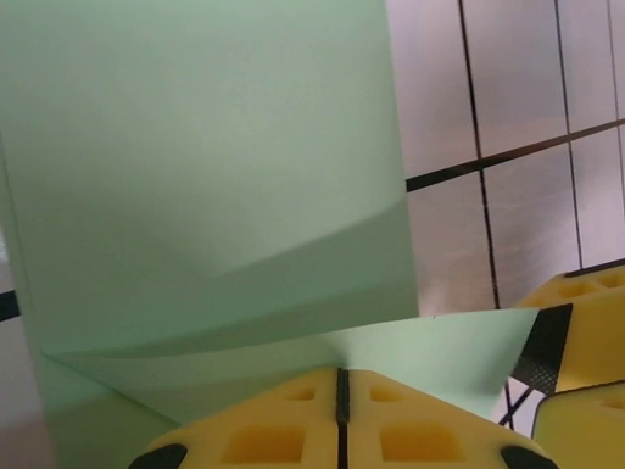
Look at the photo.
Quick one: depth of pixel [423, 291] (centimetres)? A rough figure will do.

Around 15 cm

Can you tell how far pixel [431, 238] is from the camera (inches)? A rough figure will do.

Around 6 in

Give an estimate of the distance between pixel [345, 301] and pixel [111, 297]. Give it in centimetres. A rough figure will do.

Around 6 cm

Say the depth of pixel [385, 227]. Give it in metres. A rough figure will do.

Around 0.13 m

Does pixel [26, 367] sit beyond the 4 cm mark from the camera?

Yes

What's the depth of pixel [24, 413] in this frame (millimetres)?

Around 75 mm

